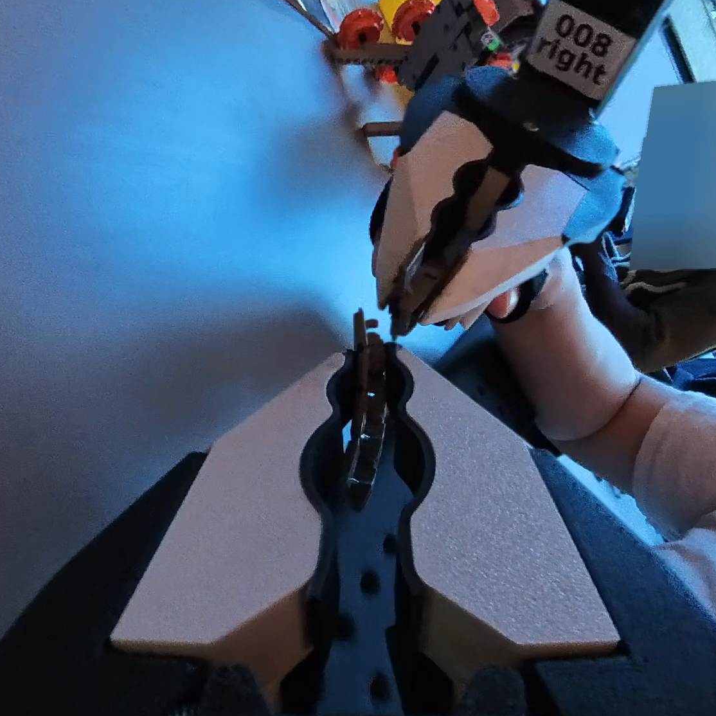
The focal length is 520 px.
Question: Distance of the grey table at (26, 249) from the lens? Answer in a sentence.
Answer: In camera coordinates, the grey table at (26, 249) has a depth of 15.0 cm.

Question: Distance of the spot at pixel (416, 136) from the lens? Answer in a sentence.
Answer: In camera coordinates, the spot at pixel (416, 136) has a depth of 19.6 cm.

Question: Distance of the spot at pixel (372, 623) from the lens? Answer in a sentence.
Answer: In camera coordinates, the spot at pixel (372, 623) has a depth of 16.4 cm.

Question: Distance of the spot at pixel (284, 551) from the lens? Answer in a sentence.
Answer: In camera coordinates, the spot at pixel (284, 551) has a depth of 7.5 cm.

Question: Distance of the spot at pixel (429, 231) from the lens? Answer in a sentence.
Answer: In camera coordinates, the spot at pixel (429, 231) has a depth of 16.3 cm.

